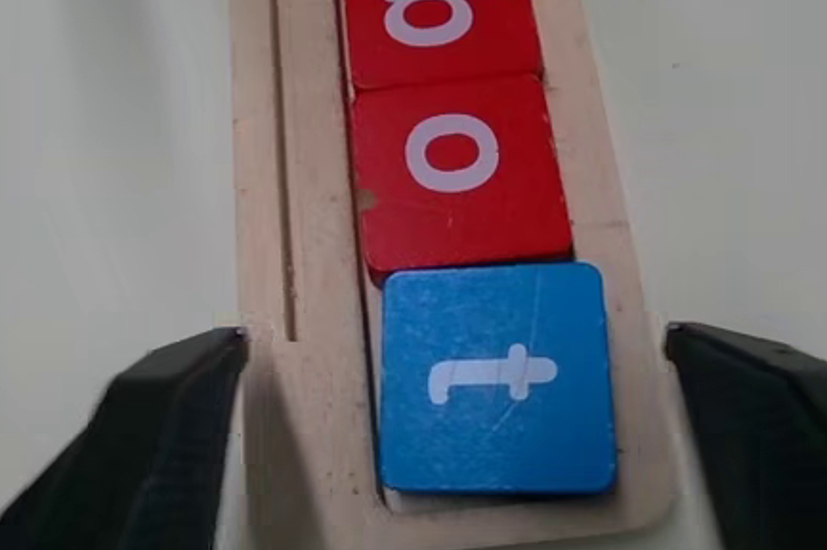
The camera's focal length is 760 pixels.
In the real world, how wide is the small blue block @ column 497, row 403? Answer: 1.2 in.
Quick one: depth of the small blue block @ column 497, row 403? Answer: 4.0 in.
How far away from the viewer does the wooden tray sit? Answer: 4.7 in.
